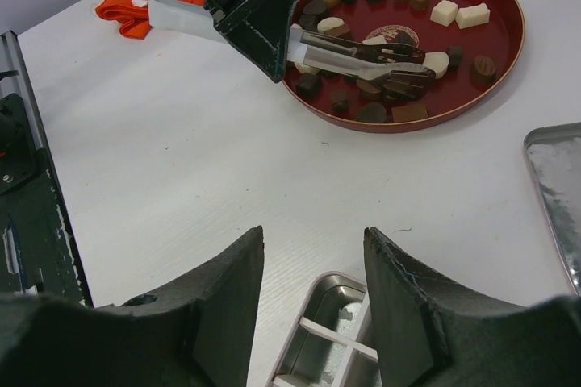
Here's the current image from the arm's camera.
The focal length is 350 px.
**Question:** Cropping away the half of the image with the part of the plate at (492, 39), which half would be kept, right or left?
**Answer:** left

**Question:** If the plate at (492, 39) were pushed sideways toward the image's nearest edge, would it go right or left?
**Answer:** right

